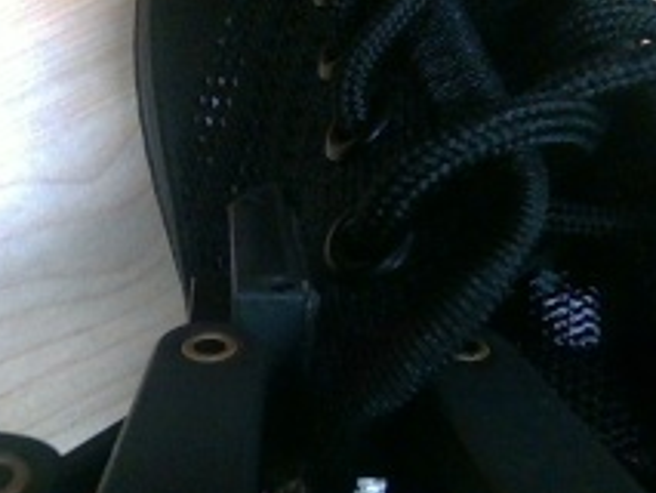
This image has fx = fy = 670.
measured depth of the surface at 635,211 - 9 cm
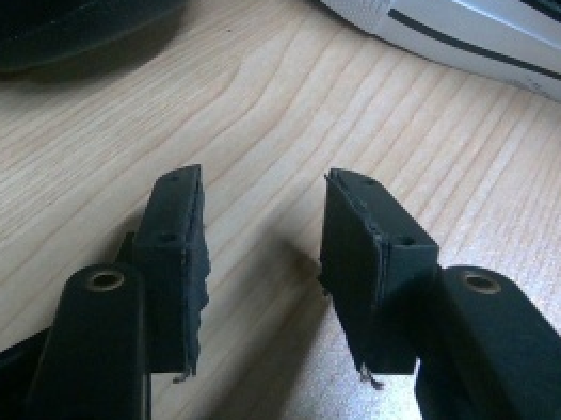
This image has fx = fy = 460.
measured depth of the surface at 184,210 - 8 cm
